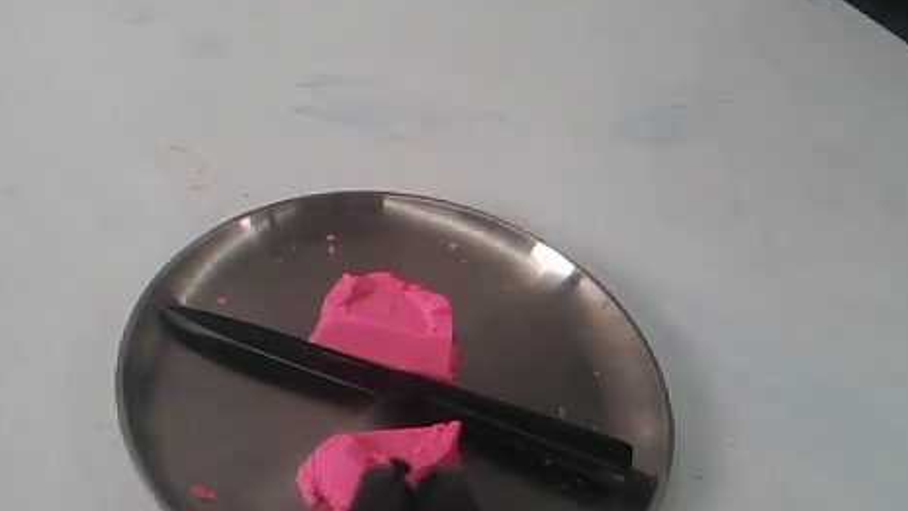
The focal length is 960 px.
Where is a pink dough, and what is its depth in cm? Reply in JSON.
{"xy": [386, 320], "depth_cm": 45.5}
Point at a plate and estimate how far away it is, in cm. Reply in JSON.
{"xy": [550, 343], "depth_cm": 50.2}
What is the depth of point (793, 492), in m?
0.460
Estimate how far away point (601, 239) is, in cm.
58.0
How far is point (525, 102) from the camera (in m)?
0.677
